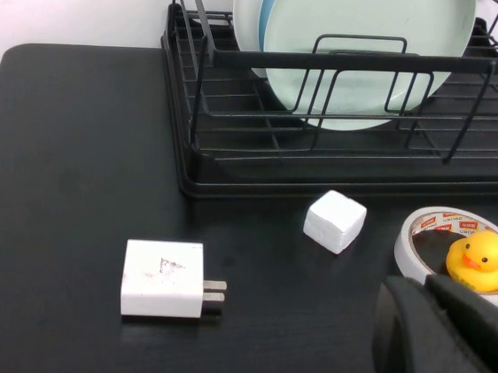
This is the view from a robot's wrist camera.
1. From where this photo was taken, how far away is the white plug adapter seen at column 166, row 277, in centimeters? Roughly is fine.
34
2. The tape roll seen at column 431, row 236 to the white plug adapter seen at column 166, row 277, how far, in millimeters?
231
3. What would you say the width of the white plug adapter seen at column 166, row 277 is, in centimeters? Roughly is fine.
5
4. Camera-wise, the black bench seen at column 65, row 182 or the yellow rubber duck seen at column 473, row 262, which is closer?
yellow rubber duck
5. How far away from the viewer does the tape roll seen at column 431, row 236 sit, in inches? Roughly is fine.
17
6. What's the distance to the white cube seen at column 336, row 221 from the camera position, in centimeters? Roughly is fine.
41
